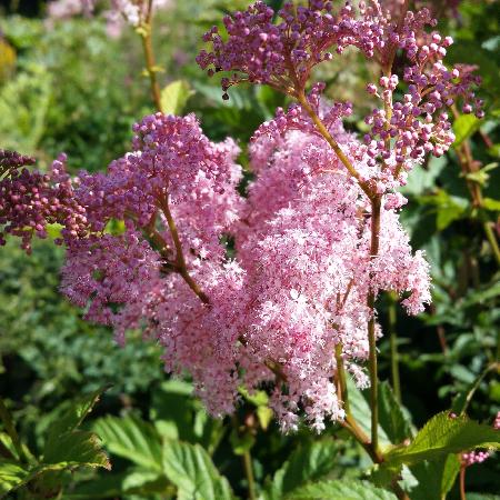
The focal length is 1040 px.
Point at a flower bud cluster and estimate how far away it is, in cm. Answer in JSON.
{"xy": [419, 107], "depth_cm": 39.5}
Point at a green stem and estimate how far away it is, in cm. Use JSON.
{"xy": [371, 328], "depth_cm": 42.3}
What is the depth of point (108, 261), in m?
0.422
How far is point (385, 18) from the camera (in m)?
0.414
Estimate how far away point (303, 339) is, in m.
0.412
